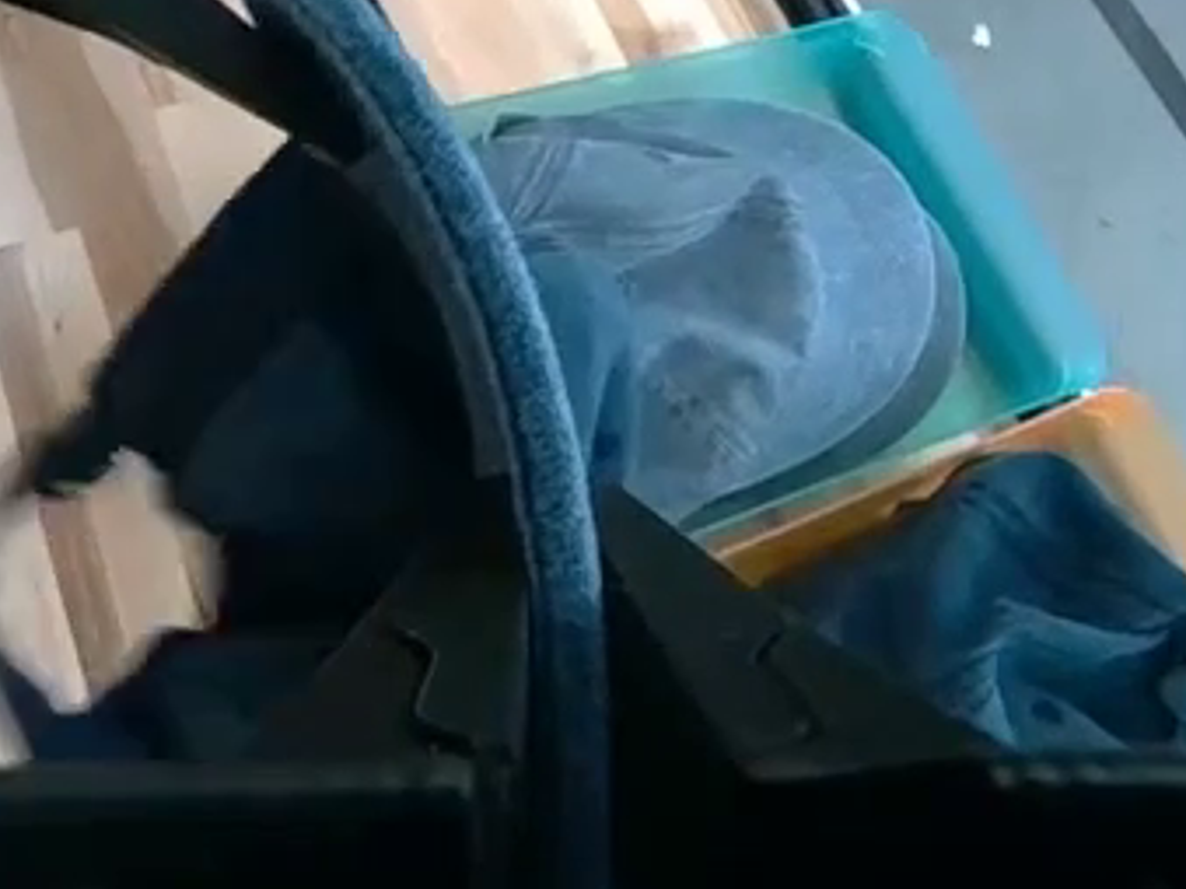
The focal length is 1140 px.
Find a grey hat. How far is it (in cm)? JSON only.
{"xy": [750, 218], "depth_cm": 39.5}
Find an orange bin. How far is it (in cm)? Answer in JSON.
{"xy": [1107, 432], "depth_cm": 44.4}
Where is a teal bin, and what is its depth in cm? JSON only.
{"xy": [851, 68], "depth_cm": 50.3}
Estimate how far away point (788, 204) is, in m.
0.40
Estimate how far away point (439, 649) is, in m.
0.07
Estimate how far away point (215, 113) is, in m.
0.50
